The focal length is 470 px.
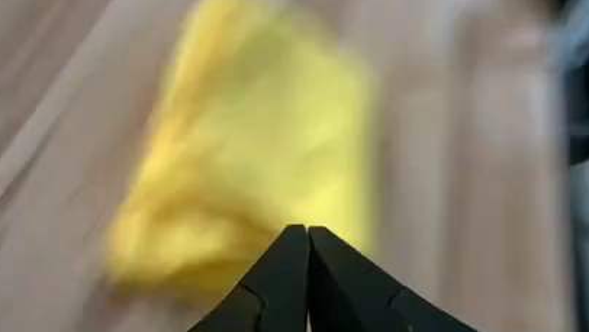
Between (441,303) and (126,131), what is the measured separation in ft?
0.605

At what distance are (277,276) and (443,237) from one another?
8.44 inches

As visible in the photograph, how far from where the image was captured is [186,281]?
200 millimetres

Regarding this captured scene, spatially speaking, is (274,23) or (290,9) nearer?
(274,23)

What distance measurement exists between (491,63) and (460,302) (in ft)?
0.635

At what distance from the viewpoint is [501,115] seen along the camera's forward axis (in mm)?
341

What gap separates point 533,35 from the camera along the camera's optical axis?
40.5 cm

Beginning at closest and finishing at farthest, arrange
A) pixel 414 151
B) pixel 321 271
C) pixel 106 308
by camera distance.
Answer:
1. pixel 321 271
2. pixel 106 308
3. pixel 414 151

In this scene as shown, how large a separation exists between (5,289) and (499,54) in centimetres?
36.1

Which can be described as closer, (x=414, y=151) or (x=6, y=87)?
(x=6, y=87)

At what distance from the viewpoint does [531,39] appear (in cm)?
40.0

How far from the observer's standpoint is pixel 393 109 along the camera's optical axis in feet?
0.978

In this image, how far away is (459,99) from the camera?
0.329m

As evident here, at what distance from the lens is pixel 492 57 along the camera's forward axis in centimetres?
36.7

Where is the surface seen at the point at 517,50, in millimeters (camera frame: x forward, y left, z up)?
(385, -178, 93)

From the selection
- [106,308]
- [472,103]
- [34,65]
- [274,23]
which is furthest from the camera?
[472,103]

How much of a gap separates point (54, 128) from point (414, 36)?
245 mm

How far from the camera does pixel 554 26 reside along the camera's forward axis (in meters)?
0.422

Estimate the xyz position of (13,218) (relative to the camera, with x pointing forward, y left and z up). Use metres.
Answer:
(0.183, 0.113, -0.021)

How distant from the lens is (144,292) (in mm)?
193

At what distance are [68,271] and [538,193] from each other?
291 millimetres

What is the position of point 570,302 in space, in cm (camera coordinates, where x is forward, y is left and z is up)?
(29.3, -16.9, -8.3)

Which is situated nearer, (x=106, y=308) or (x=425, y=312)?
(x=425, y=312)
